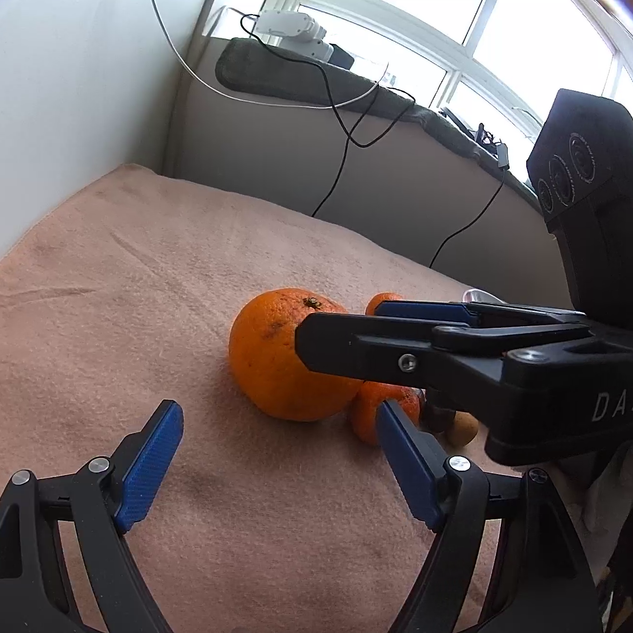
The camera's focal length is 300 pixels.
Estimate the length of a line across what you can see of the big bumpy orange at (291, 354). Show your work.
True size ~ 6.5 cm
Edge pixels: (278, 289), (305, 421)
Size in pixels = sqrt((305 - 278)**2 + (421 - 289)**2) = 135 px
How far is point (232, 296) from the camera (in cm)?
20.4
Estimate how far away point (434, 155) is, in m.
0.374
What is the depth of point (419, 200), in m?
0.431
